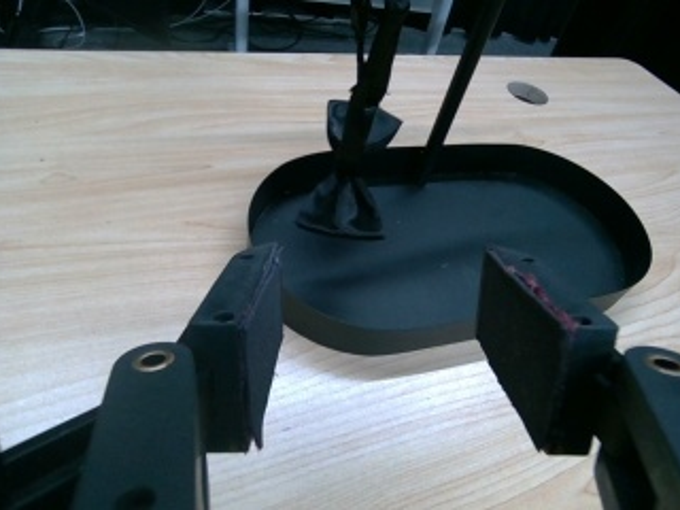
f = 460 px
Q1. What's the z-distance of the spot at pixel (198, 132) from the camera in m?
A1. approximately 0.374 m

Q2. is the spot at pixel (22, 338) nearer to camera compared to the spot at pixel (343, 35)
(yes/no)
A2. yes

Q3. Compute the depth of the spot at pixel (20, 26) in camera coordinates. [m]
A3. approximately 1.410 m

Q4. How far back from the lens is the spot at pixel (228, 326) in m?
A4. approximately 0.072 m

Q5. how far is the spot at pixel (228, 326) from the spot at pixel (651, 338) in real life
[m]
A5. approximately 0.339 m

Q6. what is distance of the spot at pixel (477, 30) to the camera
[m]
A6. approximately 0.278 m

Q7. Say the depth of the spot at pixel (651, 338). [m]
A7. approximately 0.315 m

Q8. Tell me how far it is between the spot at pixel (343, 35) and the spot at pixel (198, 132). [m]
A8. approximately 1.809 m

